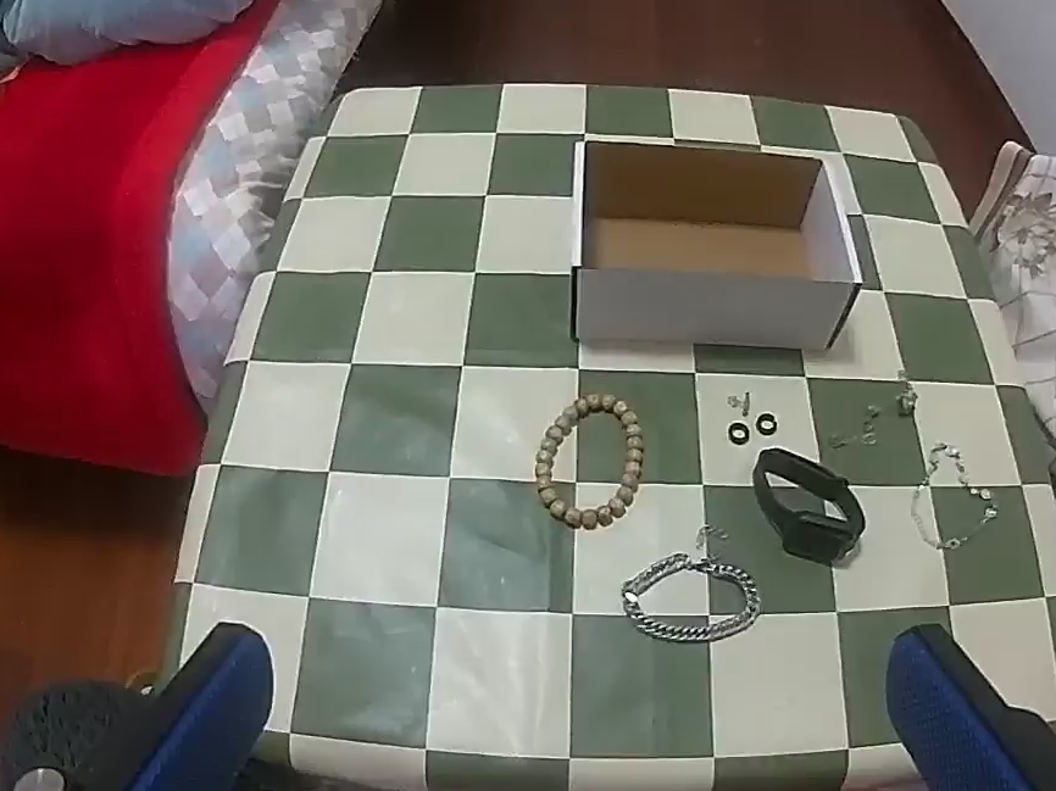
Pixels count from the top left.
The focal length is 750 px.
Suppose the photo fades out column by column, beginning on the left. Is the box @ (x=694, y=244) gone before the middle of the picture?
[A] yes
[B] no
B
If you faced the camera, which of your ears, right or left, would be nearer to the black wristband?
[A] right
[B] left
B
